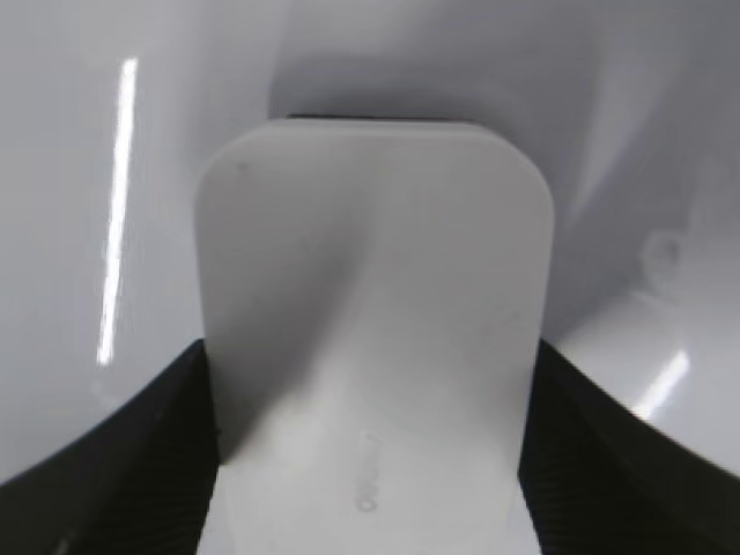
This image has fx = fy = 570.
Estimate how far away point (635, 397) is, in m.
0.158
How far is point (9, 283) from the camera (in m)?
0.158
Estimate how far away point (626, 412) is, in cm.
8.7
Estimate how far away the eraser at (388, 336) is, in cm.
10.4
